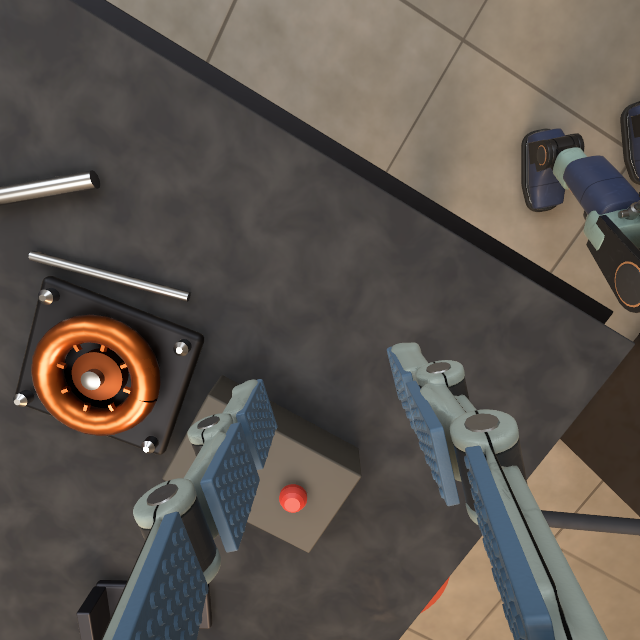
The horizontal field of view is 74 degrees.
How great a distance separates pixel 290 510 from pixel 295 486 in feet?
0.069

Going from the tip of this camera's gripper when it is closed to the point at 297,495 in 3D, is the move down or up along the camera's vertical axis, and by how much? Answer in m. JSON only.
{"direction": "down", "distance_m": 0.124}

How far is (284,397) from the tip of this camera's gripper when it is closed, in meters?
0.269

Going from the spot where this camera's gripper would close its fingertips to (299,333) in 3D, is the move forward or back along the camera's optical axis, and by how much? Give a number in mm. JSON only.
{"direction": "forward", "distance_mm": 246}

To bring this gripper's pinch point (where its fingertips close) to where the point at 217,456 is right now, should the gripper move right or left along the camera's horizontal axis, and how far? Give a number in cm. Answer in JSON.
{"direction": "left", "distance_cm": 3.5}

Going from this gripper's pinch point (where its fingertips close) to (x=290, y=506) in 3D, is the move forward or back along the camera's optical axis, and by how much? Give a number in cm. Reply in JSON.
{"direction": "forward", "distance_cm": 21.8}

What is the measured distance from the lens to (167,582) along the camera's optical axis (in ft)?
0.297

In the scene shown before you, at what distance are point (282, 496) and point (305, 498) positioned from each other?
0.070ft

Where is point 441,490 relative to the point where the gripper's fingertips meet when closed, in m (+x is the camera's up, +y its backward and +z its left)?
(-0.012, 0.050, -0.029)

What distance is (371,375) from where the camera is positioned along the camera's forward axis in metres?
0.420

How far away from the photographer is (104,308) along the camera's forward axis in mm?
398

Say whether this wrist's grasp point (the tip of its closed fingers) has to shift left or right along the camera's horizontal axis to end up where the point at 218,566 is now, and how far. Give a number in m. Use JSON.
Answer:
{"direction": "left", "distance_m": 0.032}

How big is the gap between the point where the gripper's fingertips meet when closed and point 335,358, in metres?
0.251

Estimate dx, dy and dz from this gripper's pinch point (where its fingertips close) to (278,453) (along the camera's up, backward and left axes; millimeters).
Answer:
(-87, -221, 42)

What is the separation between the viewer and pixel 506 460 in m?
0.099

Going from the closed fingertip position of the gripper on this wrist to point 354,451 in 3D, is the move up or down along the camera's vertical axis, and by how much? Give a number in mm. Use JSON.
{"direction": "down", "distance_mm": 97}

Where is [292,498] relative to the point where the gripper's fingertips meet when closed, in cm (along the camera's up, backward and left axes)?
(-12.6, -21.6, 2.9)

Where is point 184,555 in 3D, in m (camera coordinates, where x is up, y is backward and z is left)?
(-0.056, -0.101, 0.032)

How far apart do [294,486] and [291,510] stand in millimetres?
21

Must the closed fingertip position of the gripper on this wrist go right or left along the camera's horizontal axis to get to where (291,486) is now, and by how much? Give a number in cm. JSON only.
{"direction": "left", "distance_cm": 3.0}
